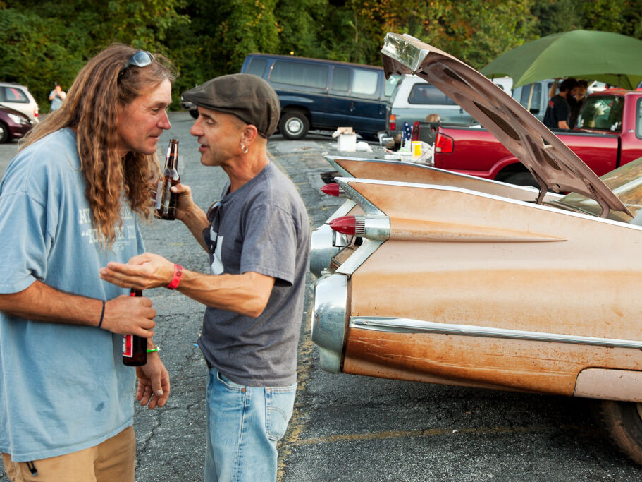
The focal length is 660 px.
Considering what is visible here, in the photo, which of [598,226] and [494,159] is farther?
[494,159]

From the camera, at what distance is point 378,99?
18188 millimetres

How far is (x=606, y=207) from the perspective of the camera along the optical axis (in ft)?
11.3

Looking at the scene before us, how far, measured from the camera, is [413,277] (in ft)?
9.43

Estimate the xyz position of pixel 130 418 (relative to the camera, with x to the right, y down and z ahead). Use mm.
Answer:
(-603, 559, 2086)

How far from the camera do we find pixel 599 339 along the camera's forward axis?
281 cm

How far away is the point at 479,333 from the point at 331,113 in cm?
1552

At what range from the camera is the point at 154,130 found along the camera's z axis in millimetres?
2058

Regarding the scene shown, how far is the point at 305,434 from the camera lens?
3452mm

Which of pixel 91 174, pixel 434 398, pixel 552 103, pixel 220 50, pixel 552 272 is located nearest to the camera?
pixel 91 174

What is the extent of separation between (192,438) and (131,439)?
50.5 inches

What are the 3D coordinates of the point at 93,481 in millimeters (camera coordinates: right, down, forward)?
(-666, 703, 1933)

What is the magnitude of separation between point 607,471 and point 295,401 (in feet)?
5.50

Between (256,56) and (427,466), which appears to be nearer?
(427,466)

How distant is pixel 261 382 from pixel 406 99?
1411 centimetres

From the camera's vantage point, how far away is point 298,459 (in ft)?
10.6

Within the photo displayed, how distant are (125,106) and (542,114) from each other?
15443mm

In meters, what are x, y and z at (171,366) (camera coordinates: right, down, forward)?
(-0.96, 0.81, 4.24)

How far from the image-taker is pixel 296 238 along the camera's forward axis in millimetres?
2061

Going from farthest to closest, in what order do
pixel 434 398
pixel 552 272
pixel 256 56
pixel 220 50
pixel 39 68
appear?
pixel 220 50 > pixel 39 68 > pixel 256 56 > pixel 434 398 > pixel 552 272

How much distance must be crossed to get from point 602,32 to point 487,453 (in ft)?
31.2

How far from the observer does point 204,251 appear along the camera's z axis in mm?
6939

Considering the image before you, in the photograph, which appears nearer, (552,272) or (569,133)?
(552,272)
